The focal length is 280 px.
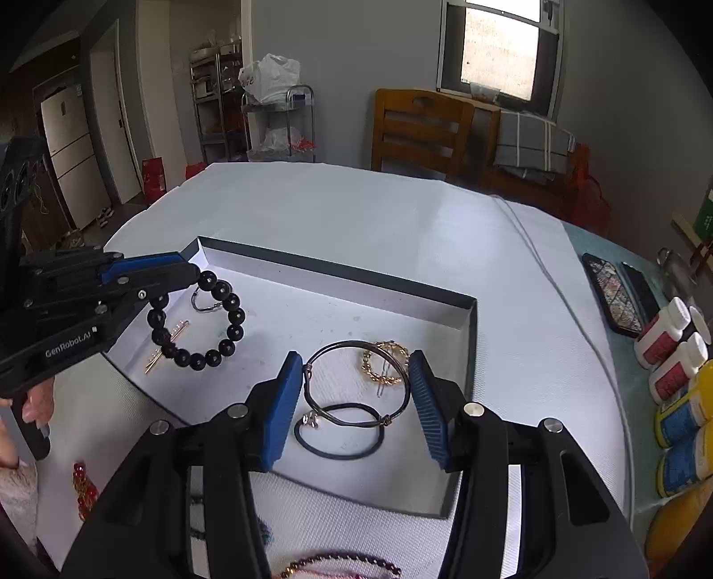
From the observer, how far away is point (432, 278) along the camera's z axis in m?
0.289

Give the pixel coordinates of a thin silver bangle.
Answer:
(207, 303)

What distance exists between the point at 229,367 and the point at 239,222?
242mm

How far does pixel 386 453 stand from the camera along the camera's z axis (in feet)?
0.535

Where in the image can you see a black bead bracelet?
(232, 312)

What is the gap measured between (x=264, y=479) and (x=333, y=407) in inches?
2.91

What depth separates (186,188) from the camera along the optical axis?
47.9cm

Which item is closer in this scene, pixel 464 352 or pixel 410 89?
pixel 464 352

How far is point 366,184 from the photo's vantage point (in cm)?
45.8

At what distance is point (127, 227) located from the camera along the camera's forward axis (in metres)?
0.379

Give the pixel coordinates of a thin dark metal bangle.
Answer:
(352, 343)

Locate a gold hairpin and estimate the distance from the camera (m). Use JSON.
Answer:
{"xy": [178, 330], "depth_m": 0.225}

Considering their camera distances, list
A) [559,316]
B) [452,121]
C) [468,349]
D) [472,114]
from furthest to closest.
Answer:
1. [452,121]
2. [472,114]
3. [559,316]
4. [468,349]

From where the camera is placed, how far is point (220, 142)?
198.1cm

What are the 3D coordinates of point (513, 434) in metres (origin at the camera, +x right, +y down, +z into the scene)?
(0.050, 0.045, 0.067)

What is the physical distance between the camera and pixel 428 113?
2.969 ft

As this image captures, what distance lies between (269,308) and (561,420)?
29.1 centimetres

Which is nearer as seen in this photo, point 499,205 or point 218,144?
point 499,205

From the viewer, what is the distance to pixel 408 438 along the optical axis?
17.1cm

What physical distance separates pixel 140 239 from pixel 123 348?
0.816 ft

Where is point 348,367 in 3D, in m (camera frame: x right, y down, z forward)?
(-0.004, 0.059, 0.212)

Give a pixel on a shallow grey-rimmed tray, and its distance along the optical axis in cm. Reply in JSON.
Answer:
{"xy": [339, 267], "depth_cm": 23.9}

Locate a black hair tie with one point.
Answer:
[339, 452]
